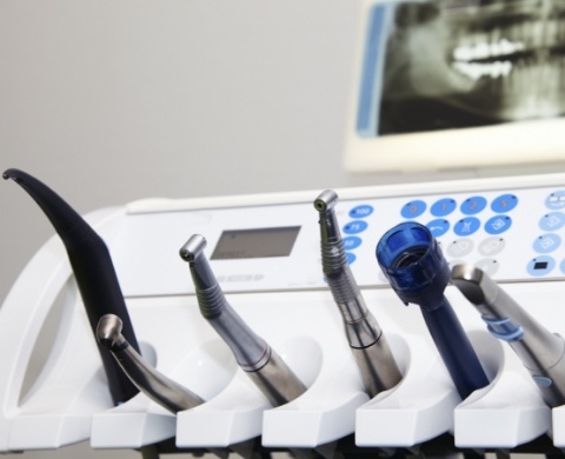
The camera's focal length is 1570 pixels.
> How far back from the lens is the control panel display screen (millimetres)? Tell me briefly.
Its depth is about 1249 mm.
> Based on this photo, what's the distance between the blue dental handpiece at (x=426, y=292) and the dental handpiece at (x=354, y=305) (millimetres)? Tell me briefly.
roughly 100 mm
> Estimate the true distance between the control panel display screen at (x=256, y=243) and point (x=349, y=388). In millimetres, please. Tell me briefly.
I'd say 199 mm.
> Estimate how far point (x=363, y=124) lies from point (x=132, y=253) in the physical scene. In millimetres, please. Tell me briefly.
Best guess: 258 mm.
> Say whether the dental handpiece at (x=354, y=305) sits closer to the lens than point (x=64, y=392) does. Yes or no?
yes
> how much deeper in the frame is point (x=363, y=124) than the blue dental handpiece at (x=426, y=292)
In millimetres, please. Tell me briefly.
About 482 mm further away.
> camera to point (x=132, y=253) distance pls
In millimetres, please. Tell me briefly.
Close to 1301 mm.
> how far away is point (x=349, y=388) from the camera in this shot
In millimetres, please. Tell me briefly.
Close to 1090 mm.
